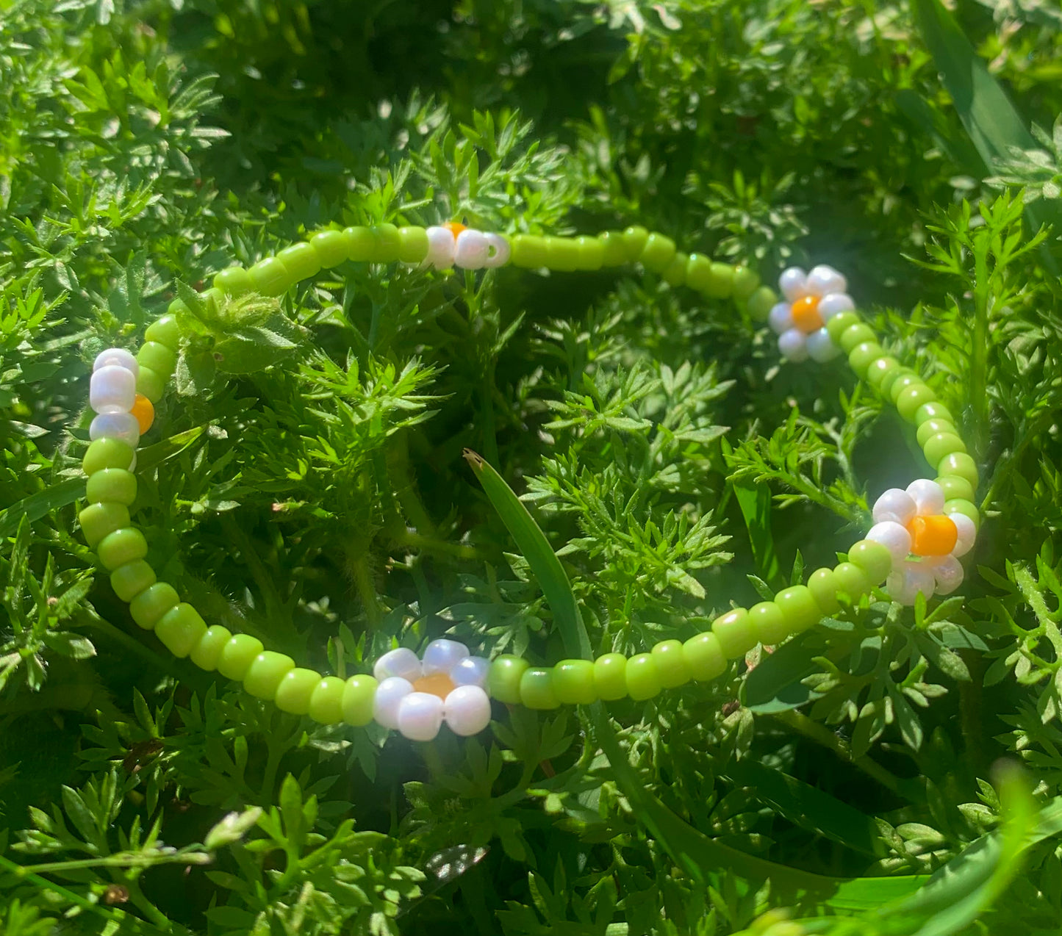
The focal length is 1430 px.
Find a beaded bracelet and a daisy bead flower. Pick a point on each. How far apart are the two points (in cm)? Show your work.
Beaded bracelet: pixel (448, 663), depth ≈ 10.5 cm
Daisy bead flower: pixel (921, 540), depth ≈ 10.6 cm
Offset in the image plane ≈ 3.6 cm
Depth offset = 10.6 - 10.5 = 0.1 cm
Straight-line distance = sqrt(offset in the image plane^2 + depth offset^2) = sqrt(3.6^2 + 0.1^2) = 3.6 cm
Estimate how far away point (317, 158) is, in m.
0.133
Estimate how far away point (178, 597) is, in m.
0.105
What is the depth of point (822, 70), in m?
0.138
